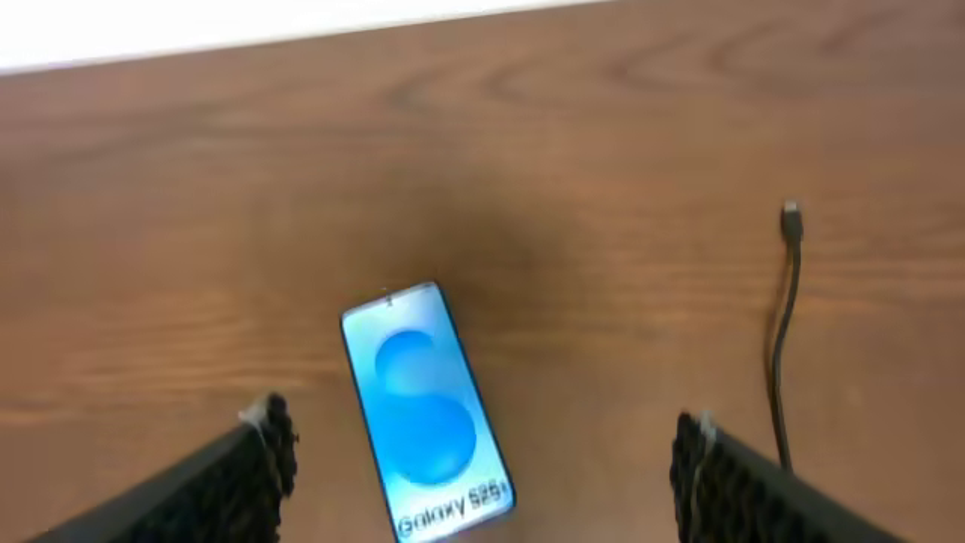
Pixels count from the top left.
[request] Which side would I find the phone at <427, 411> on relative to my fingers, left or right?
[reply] Left.
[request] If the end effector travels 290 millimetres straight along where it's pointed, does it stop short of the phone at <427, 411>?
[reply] No.
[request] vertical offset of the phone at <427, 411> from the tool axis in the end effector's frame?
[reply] Down: 143 millimetres.
